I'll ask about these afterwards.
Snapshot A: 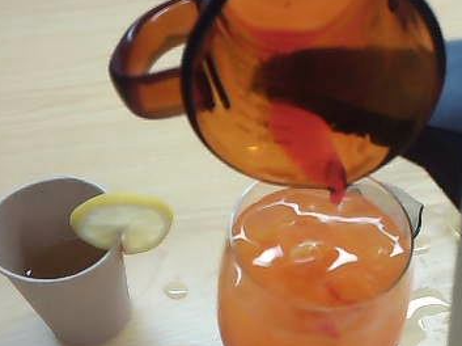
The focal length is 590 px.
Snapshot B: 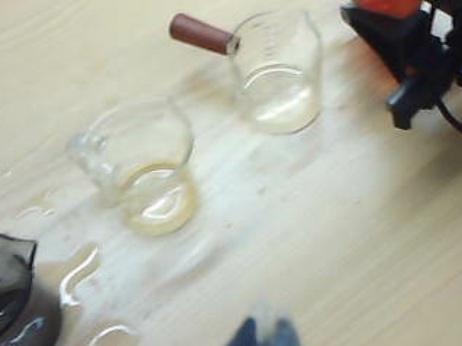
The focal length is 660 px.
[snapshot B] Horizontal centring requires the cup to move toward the right.
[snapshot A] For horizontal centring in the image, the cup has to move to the left.
